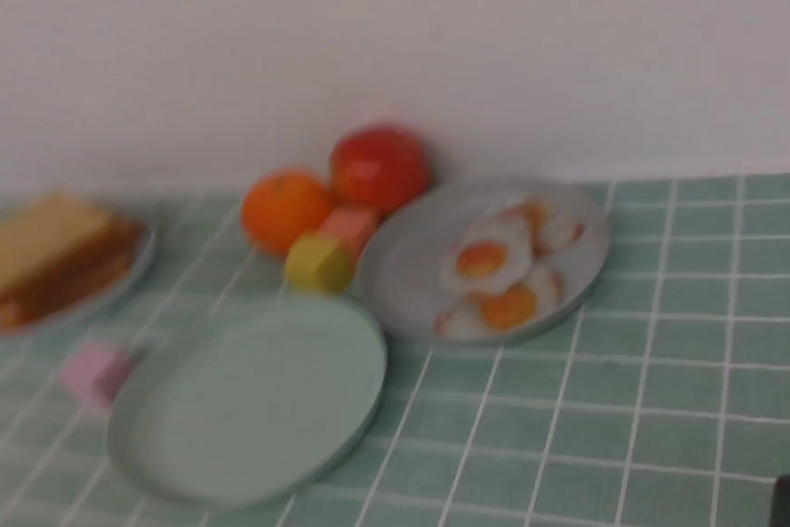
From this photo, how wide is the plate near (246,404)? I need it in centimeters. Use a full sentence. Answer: The width across the plate near (246,404) works out to 18.5 cm.
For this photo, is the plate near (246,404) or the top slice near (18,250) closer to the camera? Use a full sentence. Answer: Comparing the plate near (246,404) and the top slice near (18,250), the smaller distance from the camera belongs to the plate.
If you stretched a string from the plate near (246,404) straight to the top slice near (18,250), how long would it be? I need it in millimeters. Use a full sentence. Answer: From the plate near (246,404) to the top slice near (18,250) it is 270 mm.
